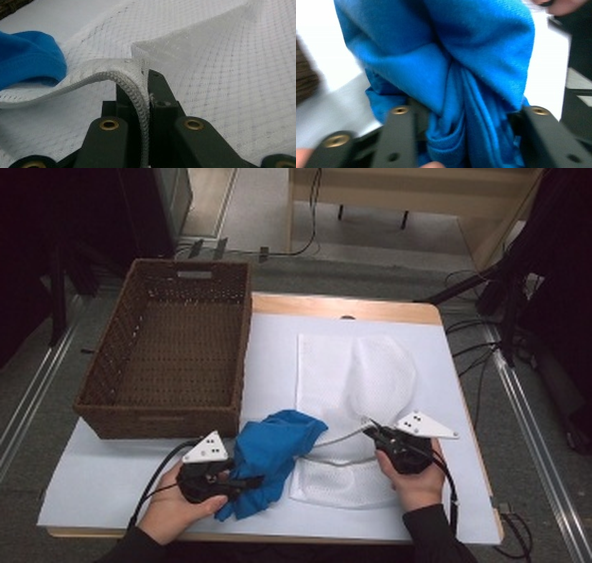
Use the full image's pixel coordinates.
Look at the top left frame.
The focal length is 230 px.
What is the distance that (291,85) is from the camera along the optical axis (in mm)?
181

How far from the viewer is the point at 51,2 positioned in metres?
0.29

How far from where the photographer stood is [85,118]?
0.539ft

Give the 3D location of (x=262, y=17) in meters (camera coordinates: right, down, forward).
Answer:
(0.117, -0.068, 0.249)

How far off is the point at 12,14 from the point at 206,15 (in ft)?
0.76

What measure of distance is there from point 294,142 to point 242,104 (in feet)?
0.12

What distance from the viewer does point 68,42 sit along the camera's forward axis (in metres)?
0.23

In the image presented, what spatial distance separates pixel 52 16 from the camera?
26.4 cm

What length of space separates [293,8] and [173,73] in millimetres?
163

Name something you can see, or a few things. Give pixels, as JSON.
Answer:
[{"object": "white mesh bag", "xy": [239, 38]}]

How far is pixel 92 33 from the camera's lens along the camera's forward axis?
0.24 metres

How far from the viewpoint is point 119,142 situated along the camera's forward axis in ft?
0.21

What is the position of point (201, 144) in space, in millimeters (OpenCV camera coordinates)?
(14, 17, 65)

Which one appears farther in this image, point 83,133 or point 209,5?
point 209,5

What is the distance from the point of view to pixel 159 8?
26.8 centimetres

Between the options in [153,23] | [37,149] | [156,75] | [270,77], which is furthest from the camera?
[153,23]

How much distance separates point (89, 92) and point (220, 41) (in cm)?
12.8
